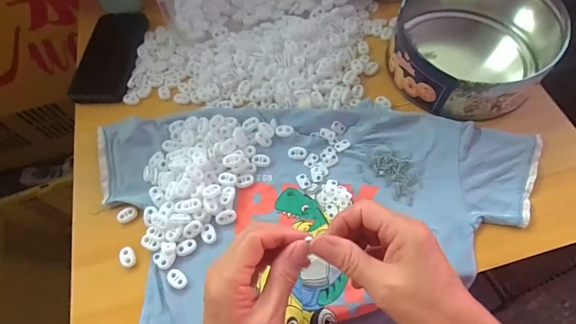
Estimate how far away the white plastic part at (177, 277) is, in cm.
35.1
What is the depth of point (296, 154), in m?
0.407
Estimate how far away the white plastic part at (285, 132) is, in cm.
41.7
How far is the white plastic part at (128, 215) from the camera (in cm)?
39.1
